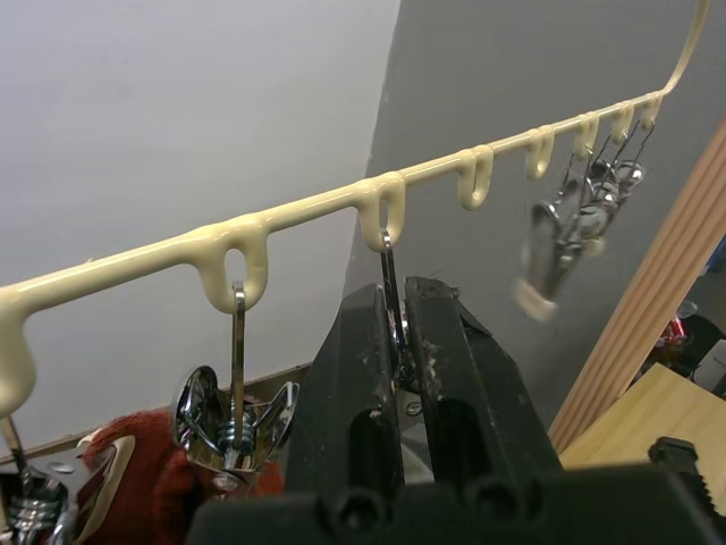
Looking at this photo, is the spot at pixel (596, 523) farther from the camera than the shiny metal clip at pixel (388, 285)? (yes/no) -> No
